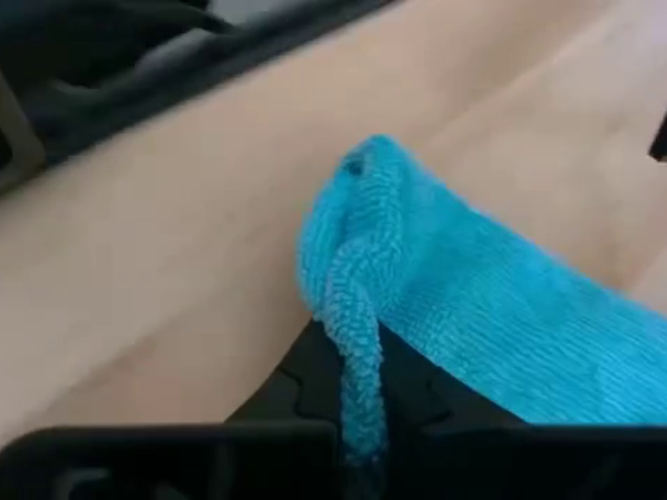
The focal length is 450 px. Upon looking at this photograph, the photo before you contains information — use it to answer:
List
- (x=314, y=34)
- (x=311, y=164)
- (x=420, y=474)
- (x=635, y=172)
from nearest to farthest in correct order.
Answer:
(x=420, y=474) → (x=311, y=164) → (x=314, y=34) → (x=635, y=172)

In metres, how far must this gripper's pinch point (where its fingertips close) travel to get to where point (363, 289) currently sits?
0.010

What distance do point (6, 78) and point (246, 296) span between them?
8.0cm

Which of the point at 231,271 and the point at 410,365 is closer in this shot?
the point at 410,365

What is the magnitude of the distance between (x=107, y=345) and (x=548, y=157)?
0.176m

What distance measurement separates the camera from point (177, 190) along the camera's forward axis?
13.6cm

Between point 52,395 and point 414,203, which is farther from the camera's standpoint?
point 414,203

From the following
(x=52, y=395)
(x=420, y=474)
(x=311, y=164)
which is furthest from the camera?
(x=311, y=164)

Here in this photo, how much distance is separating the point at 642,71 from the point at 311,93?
6.90 inches

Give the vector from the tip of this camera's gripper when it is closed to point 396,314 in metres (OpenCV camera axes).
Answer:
(0.013, -0.001, 0.019)

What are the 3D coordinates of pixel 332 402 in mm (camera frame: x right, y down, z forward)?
(0, 22, 63)

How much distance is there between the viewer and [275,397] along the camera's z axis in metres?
0.064

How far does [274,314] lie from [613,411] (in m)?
0.106

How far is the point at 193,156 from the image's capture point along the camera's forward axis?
0.142 m

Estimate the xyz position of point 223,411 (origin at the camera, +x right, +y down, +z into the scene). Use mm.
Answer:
(-30, 43, 118)

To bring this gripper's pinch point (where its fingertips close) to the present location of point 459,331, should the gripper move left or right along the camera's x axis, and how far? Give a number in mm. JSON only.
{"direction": "right", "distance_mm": 32}

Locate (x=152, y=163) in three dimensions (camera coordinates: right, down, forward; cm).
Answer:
(-5.7, -2.7, 13.7)

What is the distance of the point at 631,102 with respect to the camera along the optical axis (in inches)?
8.52

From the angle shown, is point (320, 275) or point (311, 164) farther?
point (311, 164)

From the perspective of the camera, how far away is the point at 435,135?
0.174 meters

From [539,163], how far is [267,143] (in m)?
0.110

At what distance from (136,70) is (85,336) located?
0.089 metres

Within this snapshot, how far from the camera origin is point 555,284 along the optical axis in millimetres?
151

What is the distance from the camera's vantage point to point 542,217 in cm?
17.4

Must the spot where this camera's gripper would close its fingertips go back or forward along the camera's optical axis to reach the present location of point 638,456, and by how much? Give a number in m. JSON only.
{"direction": "back", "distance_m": 0.074}

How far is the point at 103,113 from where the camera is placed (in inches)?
5.42

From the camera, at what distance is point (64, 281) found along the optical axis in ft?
0.387
